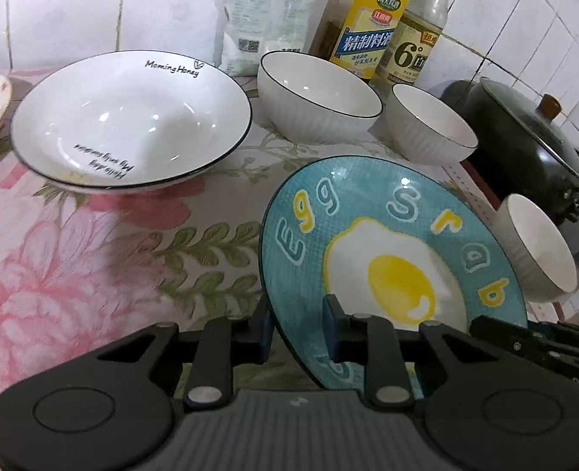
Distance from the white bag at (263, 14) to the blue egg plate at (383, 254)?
~0.284m
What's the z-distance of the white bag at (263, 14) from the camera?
~0.292m
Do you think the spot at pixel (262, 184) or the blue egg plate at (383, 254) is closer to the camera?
the blue egg plate at (383, 254)
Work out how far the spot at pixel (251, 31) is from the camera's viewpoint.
~0.298m
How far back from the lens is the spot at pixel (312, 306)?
~0.169m
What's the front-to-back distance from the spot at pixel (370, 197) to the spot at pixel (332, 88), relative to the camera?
~0.077m
